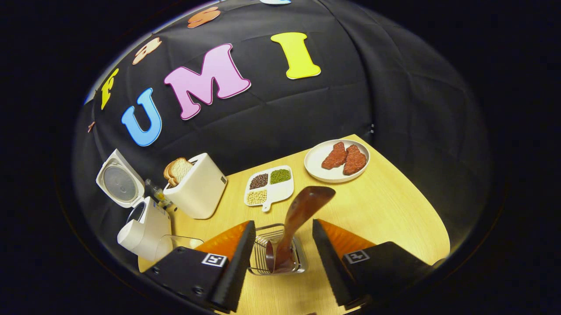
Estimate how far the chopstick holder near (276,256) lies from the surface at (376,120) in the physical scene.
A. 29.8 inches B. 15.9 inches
A
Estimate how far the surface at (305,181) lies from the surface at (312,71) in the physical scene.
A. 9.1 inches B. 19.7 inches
B
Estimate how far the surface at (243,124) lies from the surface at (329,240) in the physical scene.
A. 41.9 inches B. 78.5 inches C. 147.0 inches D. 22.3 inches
D
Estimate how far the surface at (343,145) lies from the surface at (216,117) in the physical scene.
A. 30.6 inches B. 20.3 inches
B
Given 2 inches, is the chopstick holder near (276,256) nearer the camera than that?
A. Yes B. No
B
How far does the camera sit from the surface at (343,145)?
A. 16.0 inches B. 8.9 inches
A
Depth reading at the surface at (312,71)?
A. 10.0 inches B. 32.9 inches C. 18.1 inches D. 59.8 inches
C
